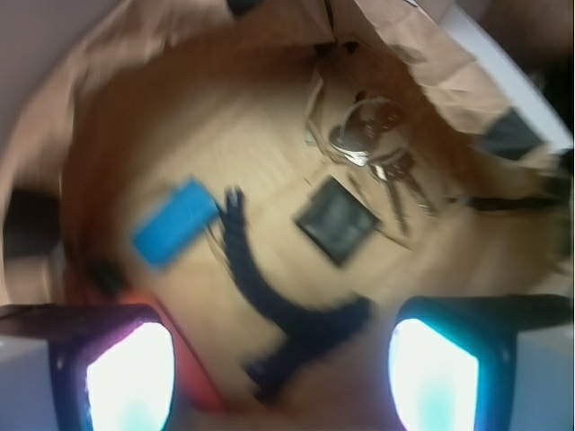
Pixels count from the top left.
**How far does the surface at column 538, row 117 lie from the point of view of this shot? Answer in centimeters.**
around 29 centimeters

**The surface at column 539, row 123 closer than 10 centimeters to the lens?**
no

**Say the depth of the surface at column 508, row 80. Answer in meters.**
around 0.30 meters

